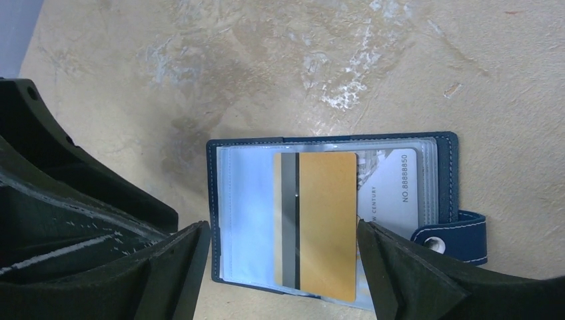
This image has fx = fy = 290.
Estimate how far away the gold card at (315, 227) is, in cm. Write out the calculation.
True size ≈ 8.5 cm
Edge pixels: (315, 153), (315, 294)
Apparent size = 294 - 153 = 141 px
Distance = focal length × true size / apparent size = 290 × 8.5 / 141 = 17.5 cm
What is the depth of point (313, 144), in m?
0.178
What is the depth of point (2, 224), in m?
0.130
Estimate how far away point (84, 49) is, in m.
0.299
